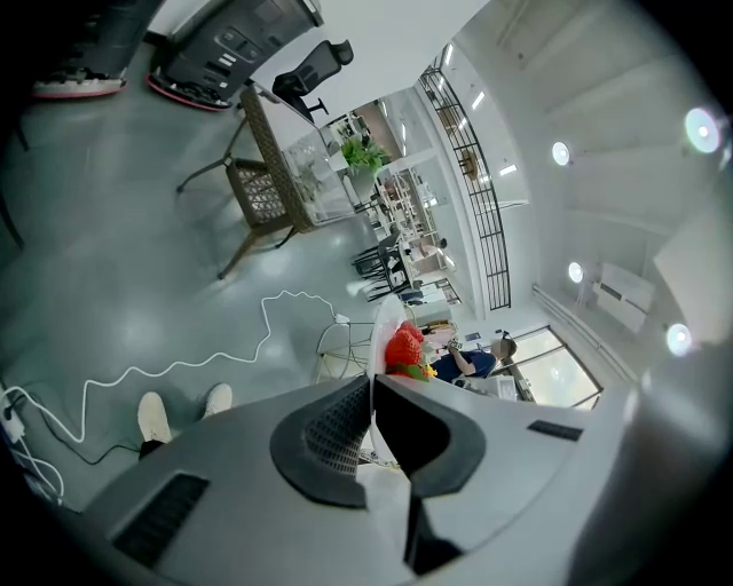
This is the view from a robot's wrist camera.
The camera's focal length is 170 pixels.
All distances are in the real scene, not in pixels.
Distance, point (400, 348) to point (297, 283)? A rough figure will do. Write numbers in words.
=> One hundred thirty-three centimetres
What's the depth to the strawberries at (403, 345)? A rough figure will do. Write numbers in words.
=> Thirteen centimetres
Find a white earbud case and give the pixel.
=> White earbud case not found
